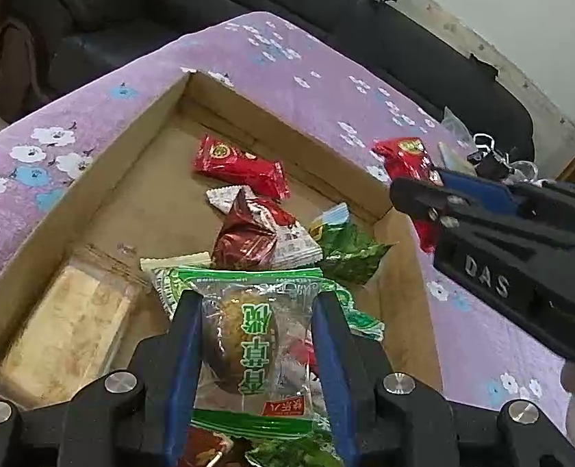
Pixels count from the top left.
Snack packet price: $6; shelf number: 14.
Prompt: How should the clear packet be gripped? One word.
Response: Gently

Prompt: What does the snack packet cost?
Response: The snack packet costs $6.

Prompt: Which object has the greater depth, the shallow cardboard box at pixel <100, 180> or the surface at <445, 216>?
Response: The shallow cardboard box at pixel <100, 180>.

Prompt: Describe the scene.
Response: A dark gripper is holding a clear plastic packet with green edges over an open cardboard box. The box contains several small wrapped items in red, green and other colours. It sits on a purple cloth with a flower pattern.

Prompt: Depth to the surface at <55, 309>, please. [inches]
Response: ~5.9 inches.

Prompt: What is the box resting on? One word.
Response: Cloth

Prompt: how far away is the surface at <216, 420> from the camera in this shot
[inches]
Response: ~4.3 inches.

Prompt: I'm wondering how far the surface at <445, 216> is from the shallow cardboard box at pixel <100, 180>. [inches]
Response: ~6.4 inches.

